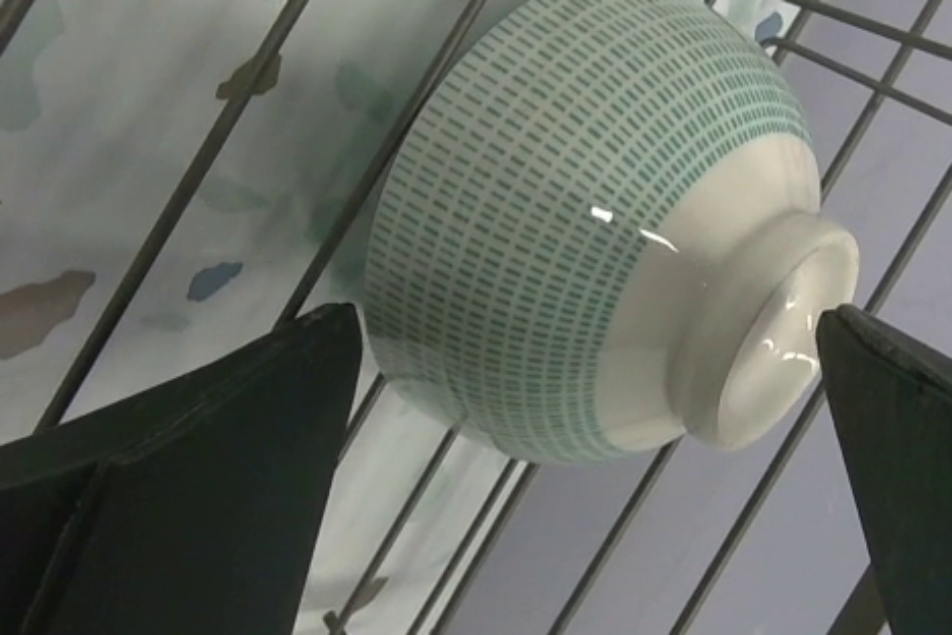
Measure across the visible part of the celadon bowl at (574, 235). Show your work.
True size ≈ 9.5 cm
Edge pixels: (506, 453), (733, 27)
Apparent size = sqrt((733 - 506)^2 + (453 - 27)^2) = 483 px
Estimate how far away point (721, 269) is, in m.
0.139
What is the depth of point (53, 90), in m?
0.121
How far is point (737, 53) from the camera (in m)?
0.154
